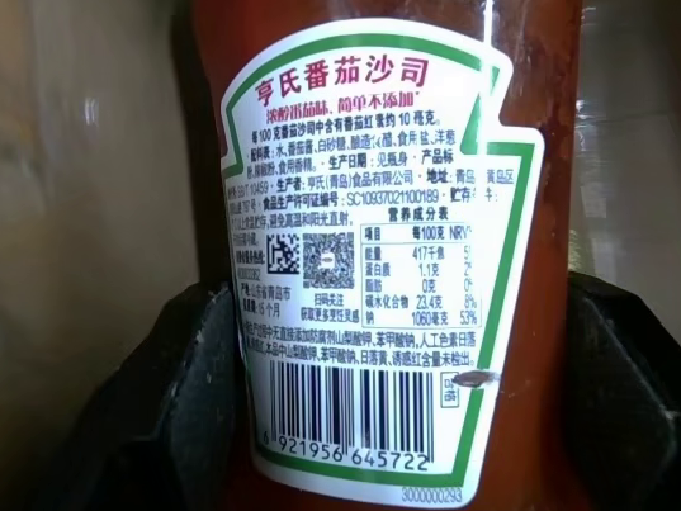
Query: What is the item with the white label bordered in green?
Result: It is a container of Heinz tomato ketchup.
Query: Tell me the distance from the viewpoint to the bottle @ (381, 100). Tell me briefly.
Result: The bottle @ (381, 100) sits about 66 millimeters away.
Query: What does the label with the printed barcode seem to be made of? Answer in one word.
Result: Paper
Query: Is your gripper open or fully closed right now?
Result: It is open, with its dark fingers apart on either side of the object in front of you.
